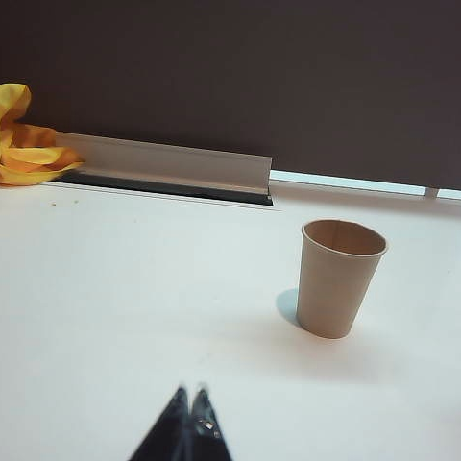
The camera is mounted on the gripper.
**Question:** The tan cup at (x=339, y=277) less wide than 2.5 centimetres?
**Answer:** no

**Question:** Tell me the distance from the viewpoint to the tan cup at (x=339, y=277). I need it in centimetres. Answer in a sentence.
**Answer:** From where the picture was taken, the tan cup at (x=339, y=277) is about 36.3 centimetres away.

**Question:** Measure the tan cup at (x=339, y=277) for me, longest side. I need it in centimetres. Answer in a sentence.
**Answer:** Tip to tip, the tan cup at (x=339, y=277) measures about 10.9 centimetres.

